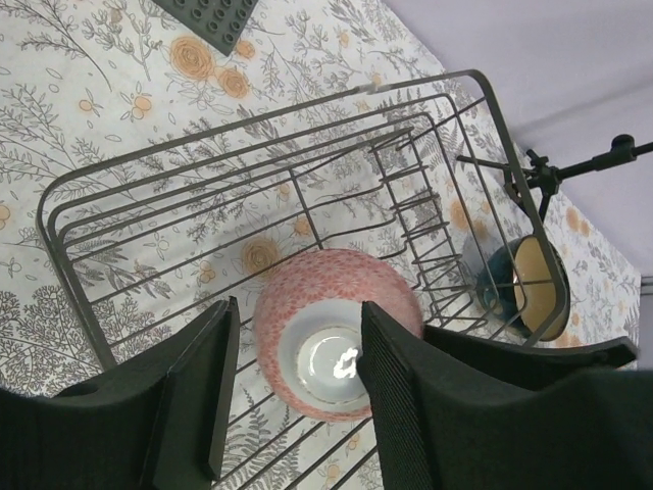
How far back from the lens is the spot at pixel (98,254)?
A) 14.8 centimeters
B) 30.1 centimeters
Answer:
B
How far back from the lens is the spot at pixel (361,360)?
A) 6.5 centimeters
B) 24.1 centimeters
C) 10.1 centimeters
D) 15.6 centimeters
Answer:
B
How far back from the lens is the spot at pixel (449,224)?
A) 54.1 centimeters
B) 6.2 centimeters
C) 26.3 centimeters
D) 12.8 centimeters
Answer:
A
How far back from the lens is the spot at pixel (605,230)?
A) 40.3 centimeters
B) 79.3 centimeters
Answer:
B
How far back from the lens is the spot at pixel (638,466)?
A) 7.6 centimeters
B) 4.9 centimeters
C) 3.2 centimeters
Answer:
C
